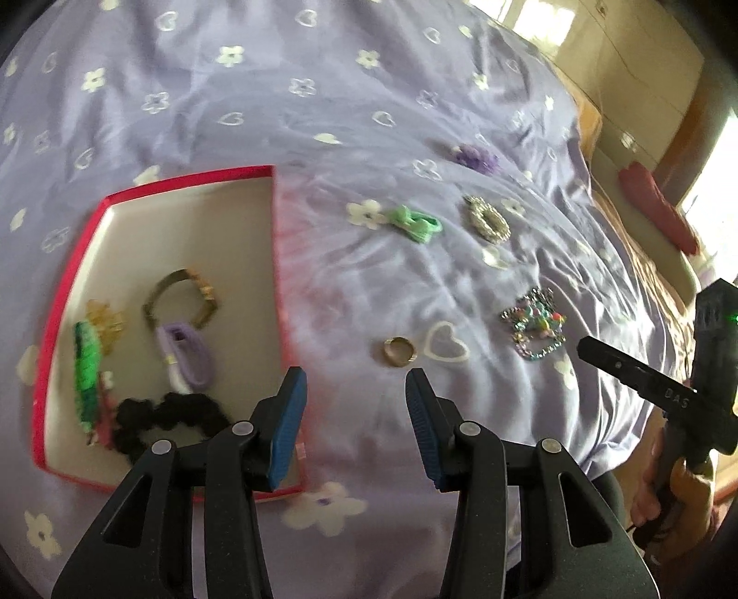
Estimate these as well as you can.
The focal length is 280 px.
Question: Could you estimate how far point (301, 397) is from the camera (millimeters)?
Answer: 105 mm

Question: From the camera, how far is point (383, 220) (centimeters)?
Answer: 28.0 cm

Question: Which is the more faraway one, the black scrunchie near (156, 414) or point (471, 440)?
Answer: the black scrunchie near (156, 414)

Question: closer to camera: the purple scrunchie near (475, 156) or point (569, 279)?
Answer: point (569, 279)

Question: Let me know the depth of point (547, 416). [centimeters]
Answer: 18.1 cm

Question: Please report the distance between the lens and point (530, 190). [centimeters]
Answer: 43.7 cm

